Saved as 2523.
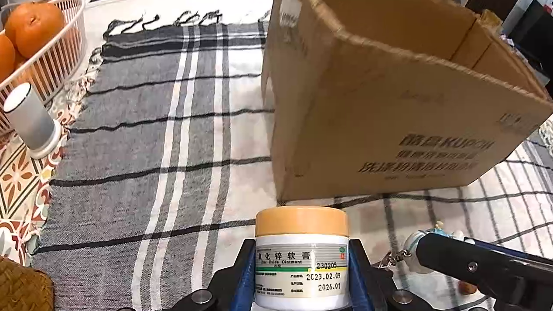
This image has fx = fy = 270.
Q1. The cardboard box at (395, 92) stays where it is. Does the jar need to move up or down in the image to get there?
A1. up

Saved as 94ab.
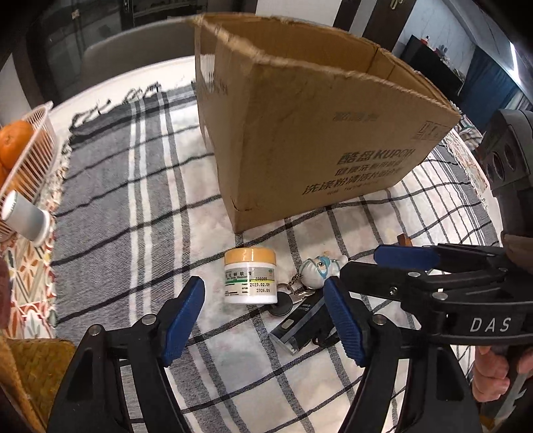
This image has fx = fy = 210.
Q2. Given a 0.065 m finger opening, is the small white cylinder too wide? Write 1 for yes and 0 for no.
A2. 0

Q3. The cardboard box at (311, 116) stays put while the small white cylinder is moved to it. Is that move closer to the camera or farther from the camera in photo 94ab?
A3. closer

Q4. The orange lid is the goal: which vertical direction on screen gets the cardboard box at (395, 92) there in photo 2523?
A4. down

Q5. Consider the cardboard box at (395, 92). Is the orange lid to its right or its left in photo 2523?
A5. left

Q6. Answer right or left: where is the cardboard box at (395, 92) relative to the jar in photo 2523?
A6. right

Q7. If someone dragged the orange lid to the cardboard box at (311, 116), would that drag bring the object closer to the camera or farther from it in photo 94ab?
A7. closer

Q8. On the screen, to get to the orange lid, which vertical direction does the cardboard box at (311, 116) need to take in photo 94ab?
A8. down

